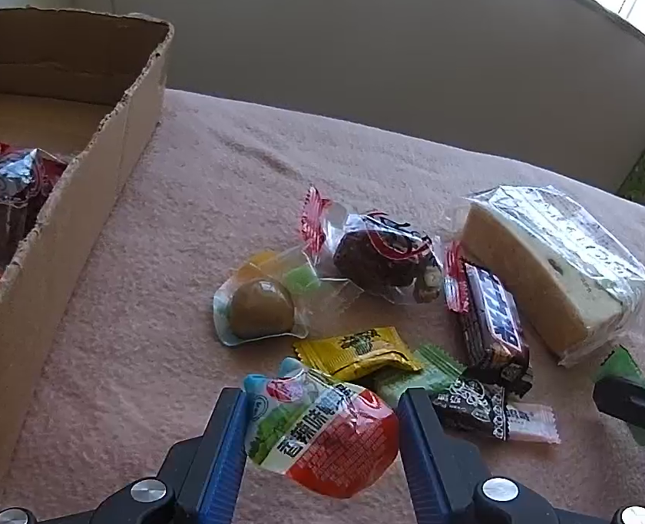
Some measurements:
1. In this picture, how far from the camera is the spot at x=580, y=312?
20.9 centimetres
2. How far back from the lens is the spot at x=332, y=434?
10.7 centimetres
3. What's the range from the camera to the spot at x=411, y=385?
17.5 centimetres
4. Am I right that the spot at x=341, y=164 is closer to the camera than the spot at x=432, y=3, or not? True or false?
true
